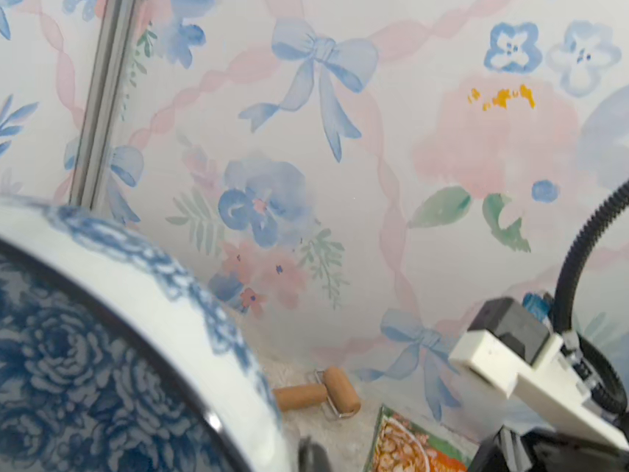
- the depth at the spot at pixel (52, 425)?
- ~4.6 in
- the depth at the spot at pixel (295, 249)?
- ~29.6 in
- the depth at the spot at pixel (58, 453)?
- ~4.6 in
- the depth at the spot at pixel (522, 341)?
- ~11.6 in
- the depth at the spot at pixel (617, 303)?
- ~26.9 in
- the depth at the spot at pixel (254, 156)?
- ~28.0 in
